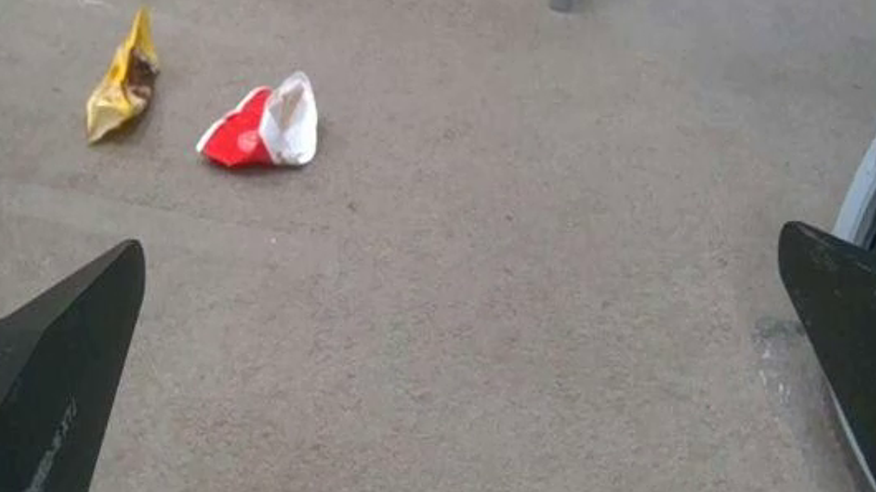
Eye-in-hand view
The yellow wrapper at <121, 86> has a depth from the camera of 978 mm.
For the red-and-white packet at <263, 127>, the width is 117 mm.
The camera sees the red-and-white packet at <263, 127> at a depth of 922 mm.
